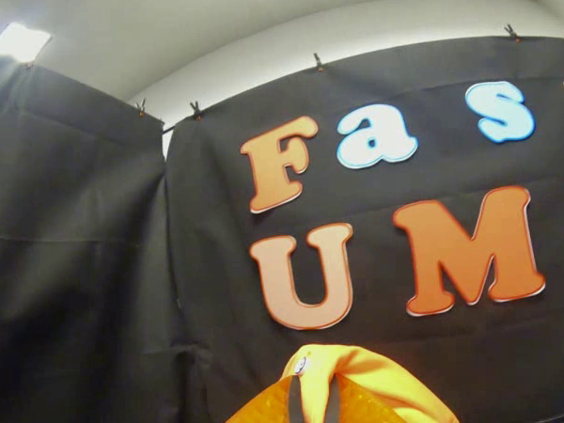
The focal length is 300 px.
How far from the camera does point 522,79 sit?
2.170 ft

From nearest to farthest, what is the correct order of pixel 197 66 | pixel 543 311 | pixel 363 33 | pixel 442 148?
pixel 543 311 → pixel 442 148 → pixel 363 33 → pixel 197 66

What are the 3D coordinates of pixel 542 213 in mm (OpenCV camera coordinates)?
(666, -19, 565)

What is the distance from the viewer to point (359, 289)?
746 millimetres

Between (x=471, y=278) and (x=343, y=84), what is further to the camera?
(x=343, y=84)

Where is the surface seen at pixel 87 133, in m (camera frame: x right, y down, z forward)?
(-0.574, -0.282, 0.724)

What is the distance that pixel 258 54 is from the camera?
1.685 meters

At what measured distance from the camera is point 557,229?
0.533 m

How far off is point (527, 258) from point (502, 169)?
0.279 metres

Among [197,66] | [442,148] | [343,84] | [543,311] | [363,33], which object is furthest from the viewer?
[197,66]

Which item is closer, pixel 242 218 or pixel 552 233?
pixel 552 233

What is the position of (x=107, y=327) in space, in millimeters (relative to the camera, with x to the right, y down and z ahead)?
(-471, 327, 642)

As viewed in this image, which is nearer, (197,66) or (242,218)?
(242,218)

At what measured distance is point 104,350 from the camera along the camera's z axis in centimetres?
60.5

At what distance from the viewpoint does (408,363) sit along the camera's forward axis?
0.629 meters

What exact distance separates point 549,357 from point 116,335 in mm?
1160

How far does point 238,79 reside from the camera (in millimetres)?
1688

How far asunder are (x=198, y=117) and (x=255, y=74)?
666 millimetres

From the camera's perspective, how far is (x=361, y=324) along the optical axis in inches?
28.22

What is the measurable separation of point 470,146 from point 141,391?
1.220m

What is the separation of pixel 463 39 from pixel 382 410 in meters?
1.281

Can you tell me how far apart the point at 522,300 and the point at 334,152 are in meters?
0.716

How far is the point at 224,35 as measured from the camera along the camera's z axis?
6.197 ft
